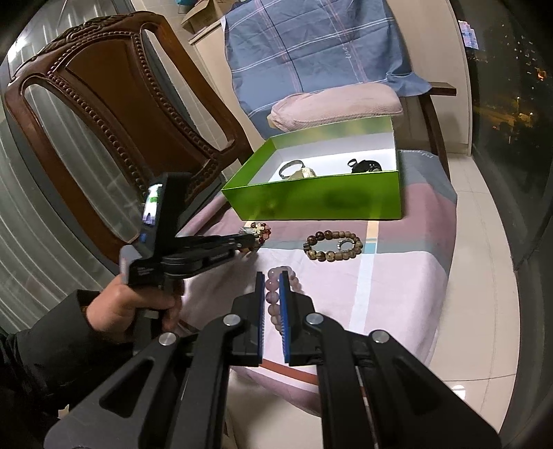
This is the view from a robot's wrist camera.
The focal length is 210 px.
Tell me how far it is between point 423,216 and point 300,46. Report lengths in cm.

105.9 centimeters

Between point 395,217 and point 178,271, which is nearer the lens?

Point 178,271

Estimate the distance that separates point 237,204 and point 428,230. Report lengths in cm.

29.1 centimeters

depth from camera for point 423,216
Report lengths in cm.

22.0 centimeters

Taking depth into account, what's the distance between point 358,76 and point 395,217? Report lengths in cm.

93.7 centimeters

